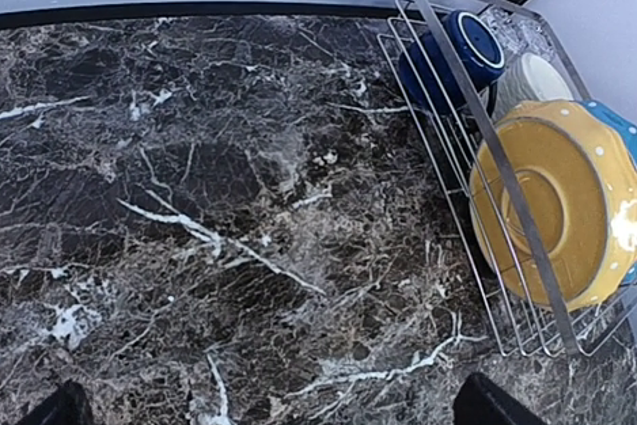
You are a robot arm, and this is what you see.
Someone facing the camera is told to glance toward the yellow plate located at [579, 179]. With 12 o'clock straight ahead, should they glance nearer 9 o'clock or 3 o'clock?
9 o'clock
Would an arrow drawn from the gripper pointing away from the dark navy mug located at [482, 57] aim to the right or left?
left
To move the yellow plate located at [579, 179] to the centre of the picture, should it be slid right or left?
left
